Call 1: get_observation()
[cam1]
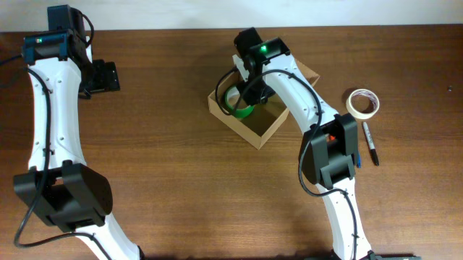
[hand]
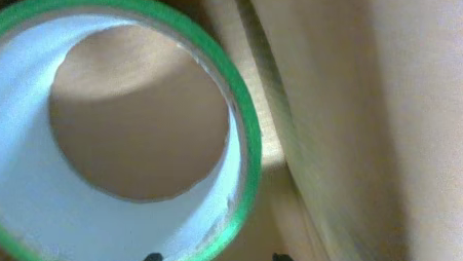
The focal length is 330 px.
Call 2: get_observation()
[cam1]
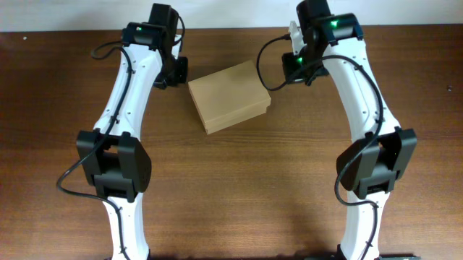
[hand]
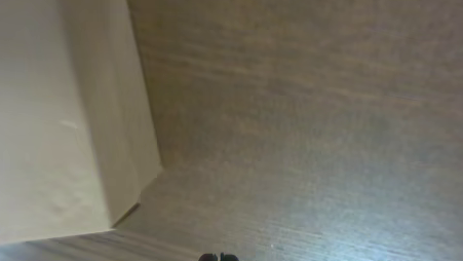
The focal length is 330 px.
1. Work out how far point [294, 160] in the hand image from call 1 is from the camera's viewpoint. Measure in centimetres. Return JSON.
{"result_cm": 14.2}
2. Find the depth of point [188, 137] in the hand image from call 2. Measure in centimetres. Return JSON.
{"result_cm": 25.0}
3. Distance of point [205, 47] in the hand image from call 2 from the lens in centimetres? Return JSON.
{"result_cm": 24.0}
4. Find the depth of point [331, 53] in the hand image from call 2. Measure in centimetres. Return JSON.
{"result_cm": 23.6}
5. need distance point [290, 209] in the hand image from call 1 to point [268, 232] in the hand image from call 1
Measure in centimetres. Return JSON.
{"result_cm": 1.6}
